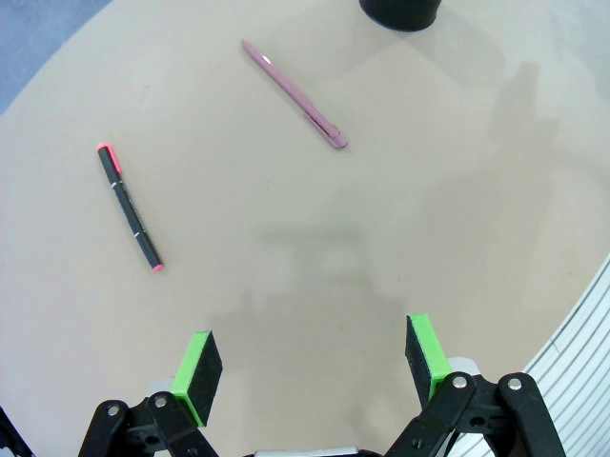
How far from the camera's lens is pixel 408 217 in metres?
0.28

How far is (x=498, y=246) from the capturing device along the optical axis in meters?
0.28

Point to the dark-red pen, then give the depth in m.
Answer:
(292, 93), 0.287 m

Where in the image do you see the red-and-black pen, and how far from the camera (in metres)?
(128, 207), 0.276 metres

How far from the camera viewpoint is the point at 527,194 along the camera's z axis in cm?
27.8

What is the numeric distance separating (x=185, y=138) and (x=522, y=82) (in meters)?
0.34

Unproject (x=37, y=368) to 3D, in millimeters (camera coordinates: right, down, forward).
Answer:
(-293, 144, 275)

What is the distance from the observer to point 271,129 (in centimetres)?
28.8

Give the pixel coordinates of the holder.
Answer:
(400, 12)

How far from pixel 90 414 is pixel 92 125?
296 mm

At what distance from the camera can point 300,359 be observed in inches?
10.71

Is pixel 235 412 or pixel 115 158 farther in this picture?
pixel 115 158

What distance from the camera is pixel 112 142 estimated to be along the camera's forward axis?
0.29 metres

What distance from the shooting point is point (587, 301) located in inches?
10.79

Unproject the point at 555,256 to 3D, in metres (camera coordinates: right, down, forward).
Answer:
(0.238, 0.019, 0.273)

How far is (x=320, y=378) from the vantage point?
27.0cm

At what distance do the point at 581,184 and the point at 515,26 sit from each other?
19.3 centimetres

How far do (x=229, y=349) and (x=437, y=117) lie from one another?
273 millimetres

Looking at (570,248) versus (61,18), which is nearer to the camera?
(570,248)
